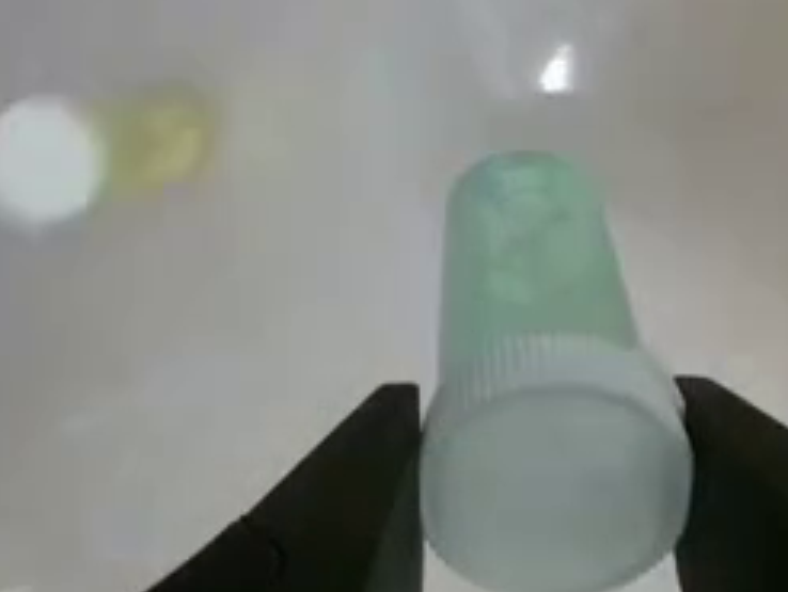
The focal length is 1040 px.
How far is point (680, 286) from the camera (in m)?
0.268
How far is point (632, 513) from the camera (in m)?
0.097
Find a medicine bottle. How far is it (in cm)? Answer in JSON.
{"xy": [546, 376], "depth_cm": 9.4}
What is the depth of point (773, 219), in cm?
25.9
